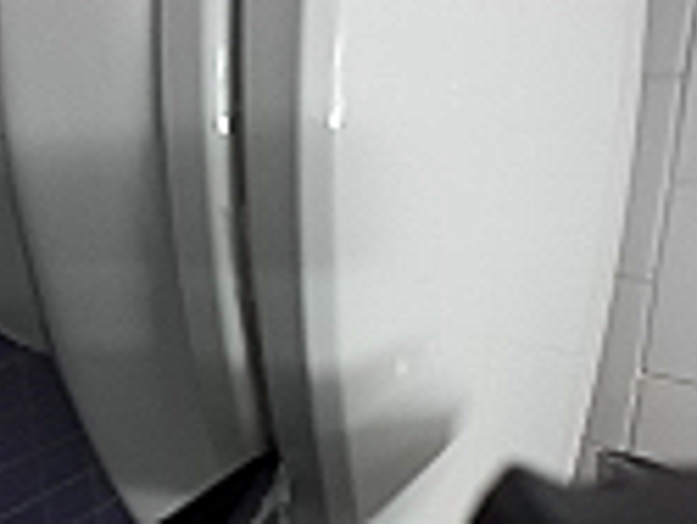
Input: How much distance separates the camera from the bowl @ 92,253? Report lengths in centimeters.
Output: Along the camera's viewing axis, the bowl @ 92,253 is 12.5 cm out.
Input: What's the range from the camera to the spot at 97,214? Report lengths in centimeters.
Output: From where the picture was taken, the spot at 97,214 is about 12.0 cm away.
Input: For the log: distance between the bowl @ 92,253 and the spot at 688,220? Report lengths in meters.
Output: A string stretched from the bowl @ 92,253 to the spot at 688,220 would measure 0.434 m.
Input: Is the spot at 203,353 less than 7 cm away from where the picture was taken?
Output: Nope
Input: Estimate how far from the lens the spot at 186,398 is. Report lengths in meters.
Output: Looking through the camera, the spot at 186,398 is about 0.131 m away.
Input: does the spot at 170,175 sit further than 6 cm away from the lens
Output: Yep
